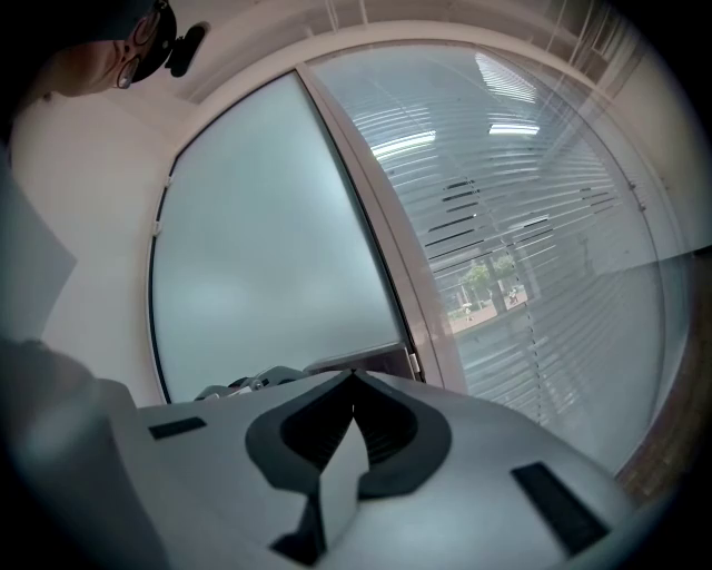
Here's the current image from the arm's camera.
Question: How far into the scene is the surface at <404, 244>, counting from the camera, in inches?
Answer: 9.6 in

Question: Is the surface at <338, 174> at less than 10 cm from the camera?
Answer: nope

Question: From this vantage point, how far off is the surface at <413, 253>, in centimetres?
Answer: 23.8 cm

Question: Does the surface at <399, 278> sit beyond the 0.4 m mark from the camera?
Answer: nope

